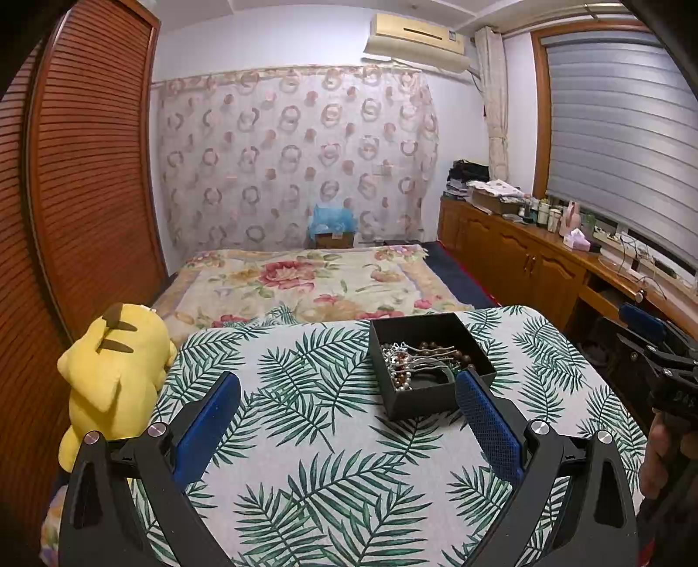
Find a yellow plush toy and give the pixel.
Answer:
[114, 371]

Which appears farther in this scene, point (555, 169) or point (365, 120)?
point (365, 120)

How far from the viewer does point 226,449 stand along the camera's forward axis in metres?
0.23

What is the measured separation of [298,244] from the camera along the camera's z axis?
7.179ft

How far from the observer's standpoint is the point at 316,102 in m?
1.66

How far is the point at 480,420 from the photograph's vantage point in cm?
8.3

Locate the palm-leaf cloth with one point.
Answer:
(314, 457)

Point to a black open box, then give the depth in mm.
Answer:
(436, 399), 266 mm

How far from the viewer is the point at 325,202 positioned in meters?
2.09

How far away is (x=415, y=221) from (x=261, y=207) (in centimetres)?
130.8

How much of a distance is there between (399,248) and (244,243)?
1.30 m

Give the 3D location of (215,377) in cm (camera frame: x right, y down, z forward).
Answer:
(-18.3, 11.1, 32.5)

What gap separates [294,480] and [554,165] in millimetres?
2262

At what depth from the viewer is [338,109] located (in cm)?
172.1

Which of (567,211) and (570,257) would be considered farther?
(567,211)

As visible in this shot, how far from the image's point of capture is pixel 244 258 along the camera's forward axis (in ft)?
4.46

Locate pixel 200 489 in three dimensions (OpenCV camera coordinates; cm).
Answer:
(-15.0, 19.4, 18.6)

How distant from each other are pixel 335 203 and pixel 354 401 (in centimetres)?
200.7

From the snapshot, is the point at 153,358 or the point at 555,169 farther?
the point at 555,169

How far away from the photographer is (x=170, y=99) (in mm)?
1339

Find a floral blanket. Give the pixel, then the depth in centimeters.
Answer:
(305, 279), 121.5 centimeters
